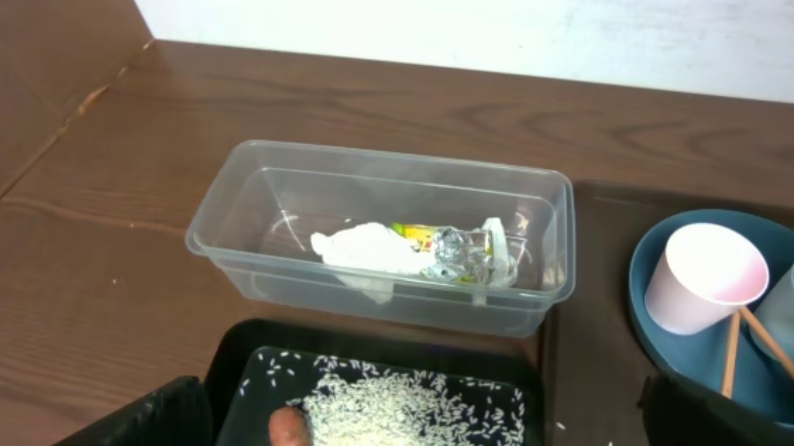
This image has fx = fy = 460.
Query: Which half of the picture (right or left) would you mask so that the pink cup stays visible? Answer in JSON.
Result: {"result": "left"}
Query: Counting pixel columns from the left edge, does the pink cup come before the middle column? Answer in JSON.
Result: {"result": "no"}
